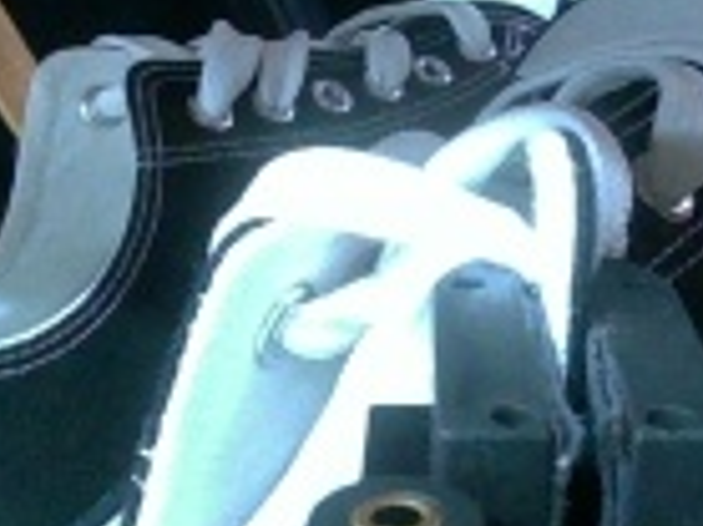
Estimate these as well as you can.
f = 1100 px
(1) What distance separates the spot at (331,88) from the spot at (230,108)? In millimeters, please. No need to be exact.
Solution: 29
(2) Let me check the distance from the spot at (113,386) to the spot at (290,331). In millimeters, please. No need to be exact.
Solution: 70
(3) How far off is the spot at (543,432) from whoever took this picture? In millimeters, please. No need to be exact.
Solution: 79
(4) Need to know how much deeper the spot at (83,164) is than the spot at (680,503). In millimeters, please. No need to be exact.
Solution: 144
